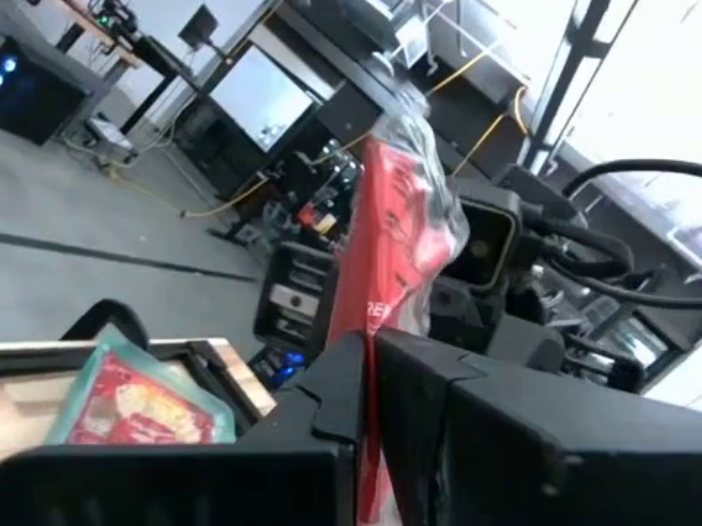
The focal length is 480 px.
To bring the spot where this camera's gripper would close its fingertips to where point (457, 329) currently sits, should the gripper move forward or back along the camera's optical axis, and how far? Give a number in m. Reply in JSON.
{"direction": "forward", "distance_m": 0.150}

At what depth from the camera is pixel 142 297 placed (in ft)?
8.813

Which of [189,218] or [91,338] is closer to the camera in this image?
[91,338]

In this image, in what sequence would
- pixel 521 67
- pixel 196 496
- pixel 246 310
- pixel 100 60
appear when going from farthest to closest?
pixel 521 67 → pixel 246 310 → pixel 100 60 → pixel 196 496

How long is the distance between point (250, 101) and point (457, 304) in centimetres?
510.5

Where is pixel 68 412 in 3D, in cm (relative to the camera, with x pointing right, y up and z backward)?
(-26.8, -14.2, -42.6)

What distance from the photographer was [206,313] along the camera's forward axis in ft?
10.618

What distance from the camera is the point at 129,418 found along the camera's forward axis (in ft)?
1.519

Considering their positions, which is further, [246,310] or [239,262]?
[239,262]

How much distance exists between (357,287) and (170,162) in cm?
566.2

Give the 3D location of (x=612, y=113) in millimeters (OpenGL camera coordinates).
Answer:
(2289, 1319, -4303)

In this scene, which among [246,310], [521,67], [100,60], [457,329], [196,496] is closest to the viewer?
[196,496]

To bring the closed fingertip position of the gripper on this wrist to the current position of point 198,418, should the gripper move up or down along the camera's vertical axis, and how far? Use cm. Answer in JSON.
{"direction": "down", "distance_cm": 16.2}

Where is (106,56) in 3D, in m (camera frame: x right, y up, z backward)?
(-1.771, 1.497, -3.298)

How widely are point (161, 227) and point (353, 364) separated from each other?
4.037 m

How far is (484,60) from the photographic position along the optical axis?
4.909m

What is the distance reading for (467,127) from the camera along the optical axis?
5.177 m

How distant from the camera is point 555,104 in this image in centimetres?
295.3

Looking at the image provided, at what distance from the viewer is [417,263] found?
0.382 feet

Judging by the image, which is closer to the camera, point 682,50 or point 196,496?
point 196,496

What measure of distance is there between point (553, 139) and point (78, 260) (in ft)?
10.691

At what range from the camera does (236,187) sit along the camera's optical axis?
5.161m

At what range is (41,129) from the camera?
2943 mm

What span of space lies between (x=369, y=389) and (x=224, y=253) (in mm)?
4765

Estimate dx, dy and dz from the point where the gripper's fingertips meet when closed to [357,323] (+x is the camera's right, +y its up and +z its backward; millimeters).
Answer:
(-1, 6, 3)

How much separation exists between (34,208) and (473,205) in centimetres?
285.2

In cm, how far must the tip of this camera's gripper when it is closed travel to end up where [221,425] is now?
51.4
